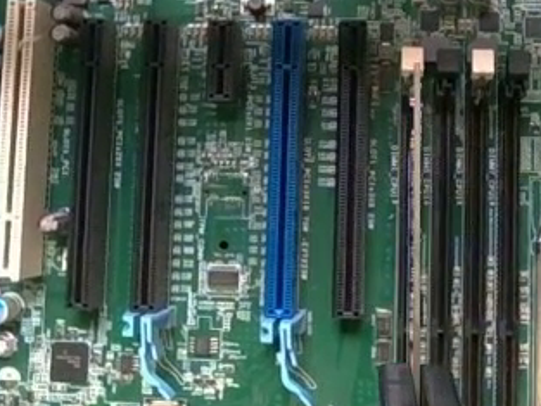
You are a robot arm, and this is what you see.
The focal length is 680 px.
Along the camera's viewing axis, point x=234, y=18 is 9 inches out.
Judging by eye, point x=528, y=123 is 8 inches from the camera.
The real-world distance between point x=234, y=18 and point x=50, y=227 is approximately 3 inches.
The Euclidean distance from point x=256, y=9 to point x=220, y=346 measures 4 inches.
Point x=522, y=25 and point x=453, y=337 are 4 inches apart.
The depth of point x=50, y=227 is 8 inches.
